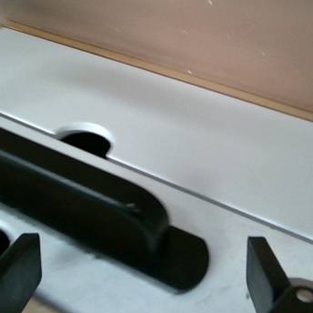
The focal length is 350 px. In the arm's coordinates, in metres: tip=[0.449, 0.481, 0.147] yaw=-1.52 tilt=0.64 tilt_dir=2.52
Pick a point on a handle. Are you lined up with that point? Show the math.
Handle: at (32, 177)
Going straight down, the gripper lands at: (192, 164)
Error right in the picture: about -0.063 m
Error up in the picture: about 0.017 m (as if seen from straight overhead; perspective puts the point's pixel below the landing spot)
Picture right, in the arm's axes = (cos(yaw), sin(yaw)) = (cos(-1.52), sin(-1.52)) = (0.051, -0.999)
Picture up, in the arm's axes = (-sin(yaw), cos(yaw)) = (0.999, 0.051)
Move = error right * picture right + error up * picture up = -0.063 * (0.051, -0.999) + 0.017 * (0.999, 0.051) = (0.014, 0.064) m
Target = tip + move = (0.449, 0.481) + (0.014, 0.064) = (0.463, 0.545) m
Distance to move = sqrt(0.014^2 + 0.064^2) = 0.066 m
Lined up (within 0.02 m)? 0.066 >= 0.02, so no
